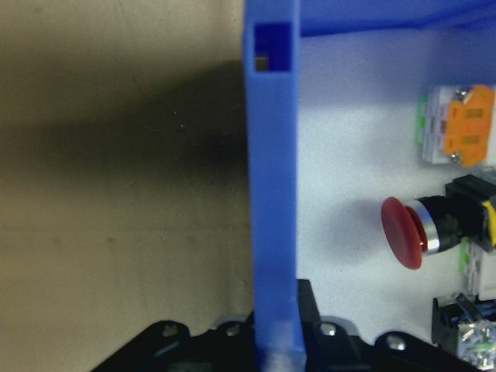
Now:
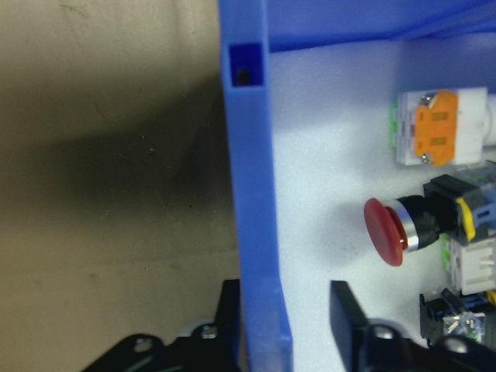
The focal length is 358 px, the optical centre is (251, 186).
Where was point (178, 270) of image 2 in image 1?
[192, 242]
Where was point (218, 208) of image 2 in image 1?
[237, 188]
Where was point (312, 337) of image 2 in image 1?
hidden
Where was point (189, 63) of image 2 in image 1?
[227, 48]
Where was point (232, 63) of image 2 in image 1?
moved
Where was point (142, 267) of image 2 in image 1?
[159, 236]
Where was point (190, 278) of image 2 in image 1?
[202, 251]
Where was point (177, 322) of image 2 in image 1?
[185, 291]
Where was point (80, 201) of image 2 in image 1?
[108, 168]
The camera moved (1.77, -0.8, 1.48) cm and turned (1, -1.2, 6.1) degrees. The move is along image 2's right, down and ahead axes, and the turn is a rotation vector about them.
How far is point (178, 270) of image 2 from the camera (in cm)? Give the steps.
Same point in image 1: (192, 242)
Lens distortion: small
Corrected for the turn = (192, 242) rotated by (-1, 1.2, -6.1) degrees = (206, 254)
Disparity in x = 206 − 178 = 28 px
Pixels from centre = 206 − 251 = -45 px
Depth = (focal length × move right − pixels from centre × move ahead) ÷ disparity = (358 × 1.77 − (-45) × 1.48) ÷ 28 = (633.66 − (-66.6)) ÷ 28 = 700.26 ÷ 28 = 25.0 cm
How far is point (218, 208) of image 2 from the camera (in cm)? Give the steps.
Same point in image 1: (237, 188)
Lens distortion: small
Corrected for the turn = (237, 188) rotated by (-1, 1.2, -6.1) degrees = (245, 195)
Disparity in x = 245 − 218 = 27 px
Pixels from centre = 245 − 251 = -6 px
Depth = (focal length × move right − pixels from centre × move ahead) ÷ disparity = (358 × 1.77 − (-6) × 1.48) ÷ 27 = (633.66 − (-8.88)) ÷ 27 = 642.54 ÷ 27 = 23.8 cm
